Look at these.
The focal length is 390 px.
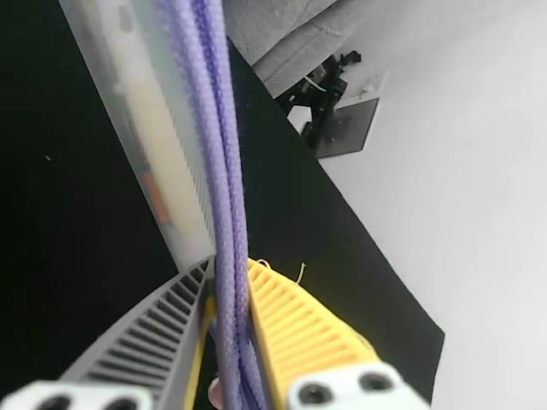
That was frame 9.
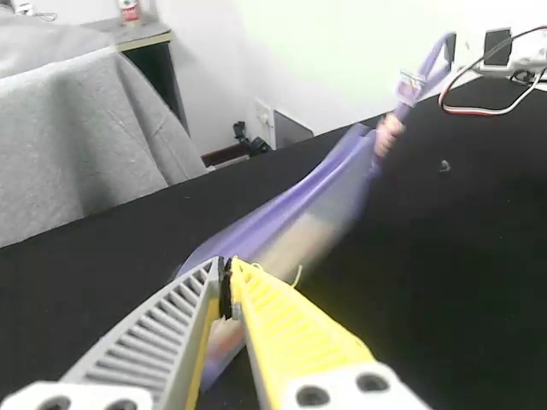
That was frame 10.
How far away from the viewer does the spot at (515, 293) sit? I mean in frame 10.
around 14.5 inches
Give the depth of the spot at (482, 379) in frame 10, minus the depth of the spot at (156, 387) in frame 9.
8.7 inches
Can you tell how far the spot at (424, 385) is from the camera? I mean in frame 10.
around 12.3 inches
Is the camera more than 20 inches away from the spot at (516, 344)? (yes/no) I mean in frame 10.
no
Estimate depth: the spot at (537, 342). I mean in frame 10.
around 12.6 inches
